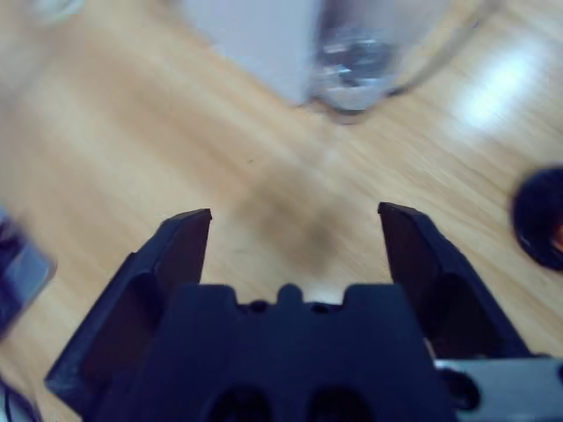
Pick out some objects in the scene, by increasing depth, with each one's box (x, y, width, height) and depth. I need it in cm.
clear plastic cup: [312, 0, 138, 113]; 18.1 cm
black round container: [512, 166, 51, 105]; 24.5 cm

